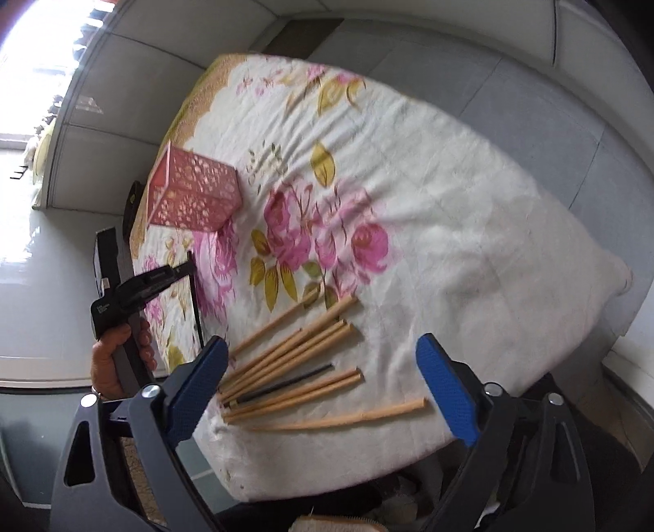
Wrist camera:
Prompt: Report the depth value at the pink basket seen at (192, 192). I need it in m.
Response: 0.231 meters

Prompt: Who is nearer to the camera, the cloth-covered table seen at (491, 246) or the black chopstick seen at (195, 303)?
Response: The cloth-covered table

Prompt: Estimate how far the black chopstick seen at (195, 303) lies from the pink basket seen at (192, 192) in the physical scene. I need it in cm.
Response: 17.7 centimeters

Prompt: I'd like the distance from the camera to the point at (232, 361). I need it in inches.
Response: 11.1 inches

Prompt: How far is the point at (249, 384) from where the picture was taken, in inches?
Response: 10.2 inches

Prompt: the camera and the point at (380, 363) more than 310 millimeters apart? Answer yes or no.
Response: No

